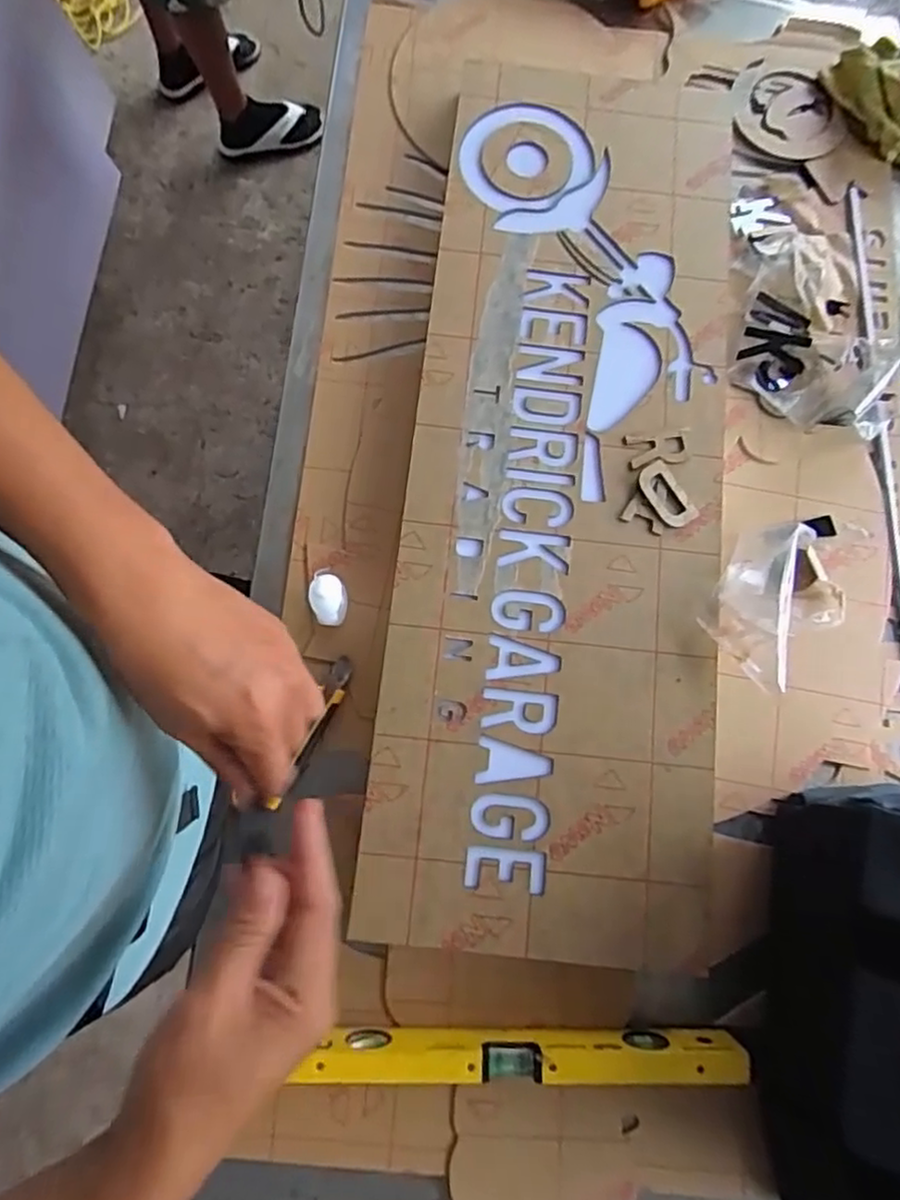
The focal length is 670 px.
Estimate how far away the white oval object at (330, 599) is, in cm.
62.7
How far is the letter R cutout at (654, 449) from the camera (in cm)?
65.7
